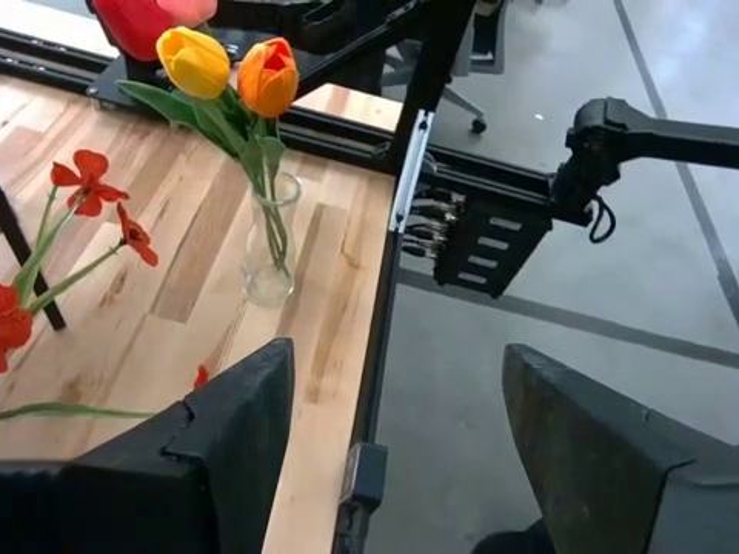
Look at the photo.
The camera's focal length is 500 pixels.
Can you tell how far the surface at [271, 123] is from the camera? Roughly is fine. 13 inches.
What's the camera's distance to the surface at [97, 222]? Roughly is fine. 22 inches.
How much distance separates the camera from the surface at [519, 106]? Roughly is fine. 105 inches.
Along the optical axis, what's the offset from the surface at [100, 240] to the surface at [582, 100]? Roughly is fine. 91 inches.
